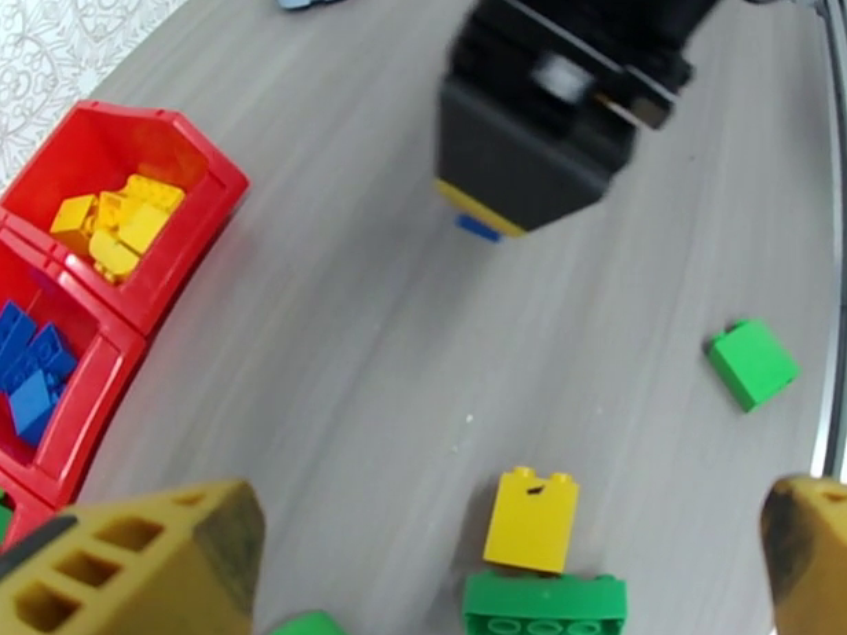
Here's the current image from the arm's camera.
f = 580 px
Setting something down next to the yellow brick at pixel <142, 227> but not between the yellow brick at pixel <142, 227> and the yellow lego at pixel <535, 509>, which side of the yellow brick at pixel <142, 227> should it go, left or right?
Left

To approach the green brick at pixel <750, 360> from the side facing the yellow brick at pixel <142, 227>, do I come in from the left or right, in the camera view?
Left

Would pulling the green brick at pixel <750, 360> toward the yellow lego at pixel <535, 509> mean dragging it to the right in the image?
No

